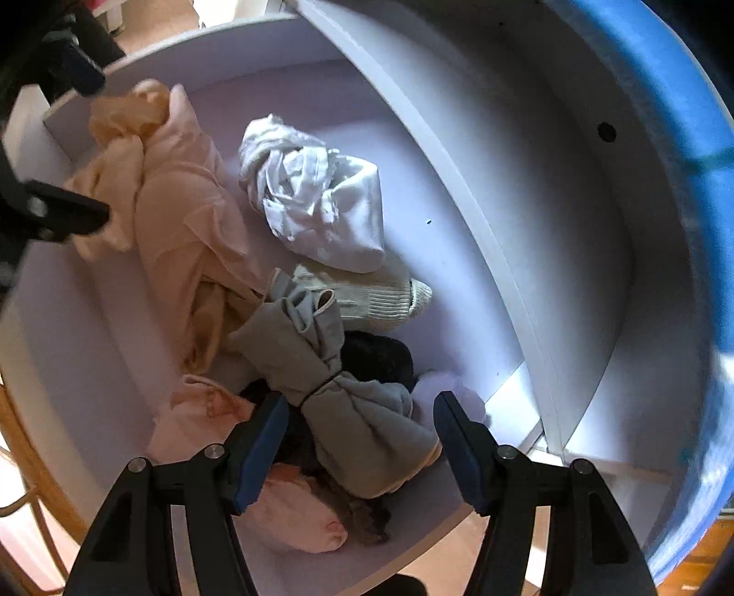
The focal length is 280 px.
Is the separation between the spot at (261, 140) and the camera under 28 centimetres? Yes.
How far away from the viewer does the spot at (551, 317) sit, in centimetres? 16.7 centimetres.
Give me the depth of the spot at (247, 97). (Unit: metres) 0.193 metres.
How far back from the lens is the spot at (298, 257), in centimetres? 20.1 centimetres.
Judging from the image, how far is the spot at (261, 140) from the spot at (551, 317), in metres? 0.247 metres.
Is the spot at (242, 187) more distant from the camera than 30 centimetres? No.
